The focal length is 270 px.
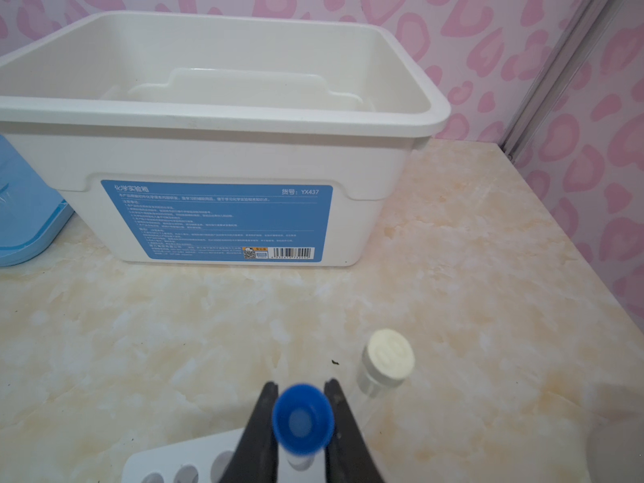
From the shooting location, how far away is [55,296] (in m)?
0.247

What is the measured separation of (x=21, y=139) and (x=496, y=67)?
62.3cm

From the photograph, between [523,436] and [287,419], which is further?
[523,436]

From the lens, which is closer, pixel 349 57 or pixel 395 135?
pixel 395 135

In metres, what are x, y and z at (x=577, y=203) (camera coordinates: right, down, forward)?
(0.388, -0.055, 0.449)

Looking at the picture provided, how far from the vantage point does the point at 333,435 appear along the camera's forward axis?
70mm

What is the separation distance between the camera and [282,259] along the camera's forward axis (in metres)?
0.283

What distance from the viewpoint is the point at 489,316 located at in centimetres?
29.5

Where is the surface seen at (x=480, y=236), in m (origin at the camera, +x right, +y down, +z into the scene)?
(0.204, -0.005, 0.371)

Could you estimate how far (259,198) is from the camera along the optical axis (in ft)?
0.708

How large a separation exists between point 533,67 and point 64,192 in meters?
0.670

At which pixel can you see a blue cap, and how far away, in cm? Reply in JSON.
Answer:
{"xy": [303, 420], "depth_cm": 7.0}

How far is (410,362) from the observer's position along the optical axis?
0.085 meters

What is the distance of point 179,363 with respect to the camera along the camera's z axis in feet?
0.741

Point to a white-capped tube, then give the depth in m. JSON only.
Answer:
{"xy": [387, 359], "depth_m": 0.084}

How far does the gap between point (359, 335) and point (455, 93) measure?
463 millimetres

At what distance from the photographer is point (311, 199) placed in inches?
8.74

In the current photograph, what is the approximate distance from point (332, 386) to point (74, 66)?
0.340 m

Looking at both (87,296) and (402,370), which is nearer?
(402,370)
